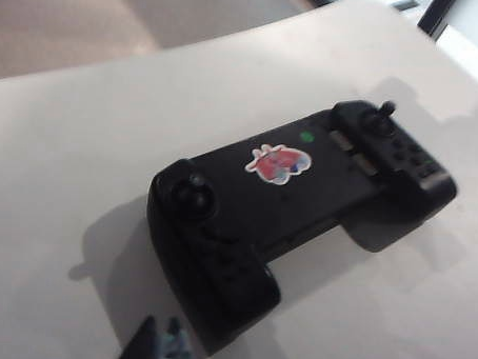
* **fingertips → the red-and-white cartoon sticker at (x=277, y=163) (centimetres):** 24.8
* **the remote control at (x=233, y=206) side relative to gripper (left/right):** right
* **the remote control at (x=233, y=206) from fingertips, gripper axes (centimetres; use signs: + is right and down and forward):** 2.5, 9.9, 17.6
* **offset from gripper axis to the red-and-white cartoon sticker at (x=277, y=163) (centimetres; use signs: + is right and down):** 5.7, 9.5
